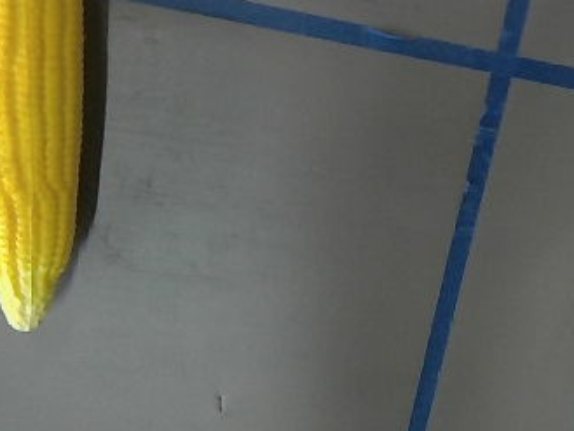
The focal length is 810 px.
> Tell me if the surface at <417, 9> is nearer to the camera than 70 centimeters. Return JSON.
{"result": true}
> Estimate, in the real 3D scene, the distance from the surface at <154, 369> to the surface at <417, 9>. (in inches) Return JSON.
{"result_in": 8.6}
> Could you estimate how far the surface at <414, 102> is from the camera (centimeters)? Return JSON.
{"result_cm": 37.1}
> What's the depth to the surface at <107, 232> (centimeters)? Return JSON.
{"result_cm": 39.6}
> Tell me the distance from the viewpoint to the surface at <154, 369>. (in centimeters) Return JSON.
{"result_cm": 41.5}
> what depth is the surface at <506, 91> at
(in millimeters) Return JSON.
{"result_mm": 367}
